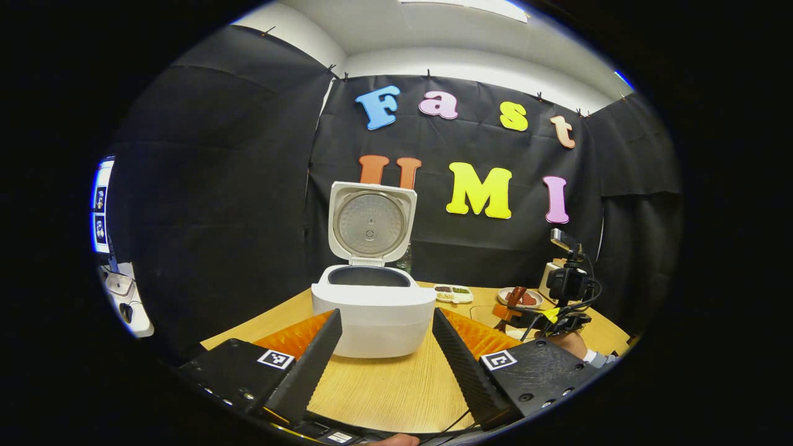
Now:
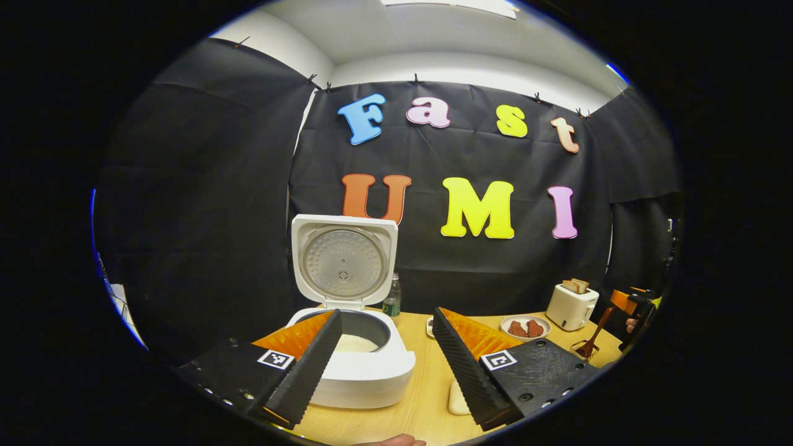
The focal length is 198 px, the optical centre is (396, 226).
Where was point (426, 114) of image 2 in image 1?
[437, 106]
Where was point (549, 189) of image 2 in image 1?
[544, 178]
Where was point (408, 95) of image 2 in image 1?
[421, 88]
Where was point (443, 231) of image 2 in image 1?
[448, 208]
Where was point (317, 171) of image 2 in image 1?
[336, 152]
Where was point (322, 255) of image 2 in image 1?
[354, 215]
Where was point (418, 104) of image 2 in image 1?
[430, 97]
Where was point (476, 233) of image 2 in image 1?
[477, 211]
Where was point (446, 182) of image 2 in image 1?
[452, 166]
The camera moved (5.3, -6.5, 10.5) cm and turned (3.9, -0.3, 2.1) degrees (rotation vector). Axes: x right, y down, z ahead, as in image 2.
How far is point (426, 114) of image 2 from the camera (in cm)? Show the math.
Same point in image 1: (437, 106)
Lens distortion: too large to triangulate
Depth ~ 84.1 cm
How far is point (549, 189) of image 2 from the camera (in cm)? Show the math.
Same point in image 1: (544, 178)
Lens distortion: too large to triangulate
Depth ~ 71.5 cm
